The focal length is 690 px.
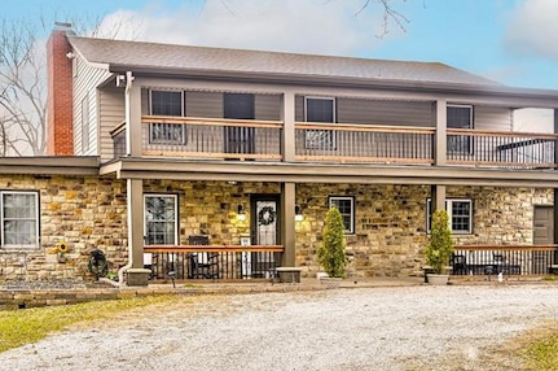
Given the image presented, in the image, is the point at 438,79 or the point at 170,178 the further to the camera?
the point at 438,79

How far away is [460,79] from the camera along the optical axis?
22.4 m

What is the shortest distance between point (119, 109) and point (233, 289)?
6329mm

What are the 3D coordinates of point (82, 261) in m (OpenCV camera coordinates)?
(-4.75, 1.83, 16.93)

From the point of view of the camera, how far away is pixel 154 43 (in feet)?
74.2

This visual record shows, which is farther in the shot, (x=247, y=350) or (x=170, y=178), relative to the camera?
(x=170, y=178)

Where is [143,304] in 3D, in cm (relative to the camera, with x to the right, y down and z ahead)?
(-261, 228, 1345)

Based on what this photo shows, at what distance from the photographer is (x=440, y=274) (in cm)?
1703

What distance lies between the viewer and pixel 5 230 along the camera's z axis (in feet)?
54.3

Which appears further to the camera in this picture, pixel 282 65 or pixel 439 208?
pixel 282 65

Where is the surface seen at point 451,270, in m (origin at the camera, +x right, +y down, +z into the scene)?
(4.38, 2.16, 17.52)

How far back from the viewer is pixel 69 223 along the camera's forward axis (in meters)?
16.9

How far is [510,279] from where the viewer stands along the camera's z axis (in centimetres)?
1764

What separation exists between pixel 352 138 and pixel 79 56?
323 inches

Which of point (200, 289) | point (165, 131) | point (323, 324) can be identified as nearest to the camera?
point (323, 324)

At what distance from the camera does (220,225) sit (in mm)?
17790

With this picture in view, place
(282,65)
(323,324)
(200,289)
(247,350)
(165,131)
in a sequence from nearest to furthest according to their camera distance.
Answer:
(247,350) < (323,324) < (200,289) < (165,131) < (282,65)

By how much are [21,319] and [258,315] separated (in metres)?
3.97

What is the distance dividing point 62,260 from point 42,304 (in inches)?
115

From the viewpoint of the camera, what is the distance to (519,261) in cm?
1904

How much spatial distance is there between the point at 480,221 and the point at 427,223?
1.70 m

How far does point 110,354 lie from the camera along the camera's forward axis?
8747 millimetres

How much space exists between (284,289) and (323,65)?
9.14 metres
